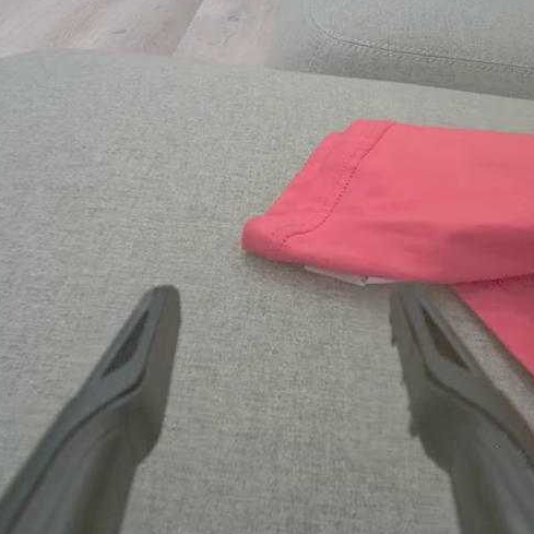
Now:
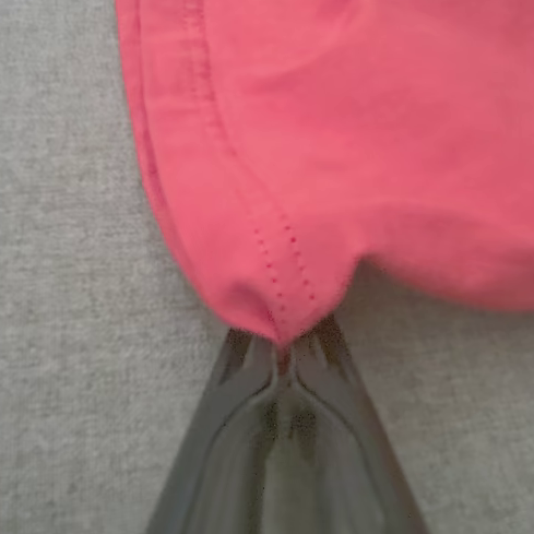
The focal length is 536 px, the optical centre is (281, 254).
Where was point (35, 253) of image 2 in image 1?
[365, 527]
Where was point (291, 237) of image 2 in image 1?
moved
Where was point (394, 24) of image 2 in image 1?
out of view
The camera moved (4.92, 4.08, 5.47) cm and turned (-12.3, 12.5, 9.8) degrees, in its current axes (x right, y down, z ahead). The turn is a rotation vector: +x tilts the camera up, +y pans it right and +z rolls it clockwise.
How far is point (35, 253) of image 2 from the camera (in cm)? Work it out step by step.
Same point in image 1: (365, 527)
Lens distortion: small
Corrected for the turn = (365, 527) rotated by (12.3, -12.5, -9.8) degrees = (277, 385)
Shift in x = 277 - 35 = 242 px
Pixels from centre = 277 - 281 = -4 px
Depth = (focal length * move right - pixels from centre * move ahead) / shift = (536 * 4.92 - (-4) * 5.47) / 242 = (2637.12 - (-21.88)) / 242 = 2659 / 242 = 11.0 cm
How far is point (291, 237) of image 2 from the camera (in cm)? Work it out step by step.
Same point in image 1: it moved, so can't triangulate
Depth: about 10.1 cm
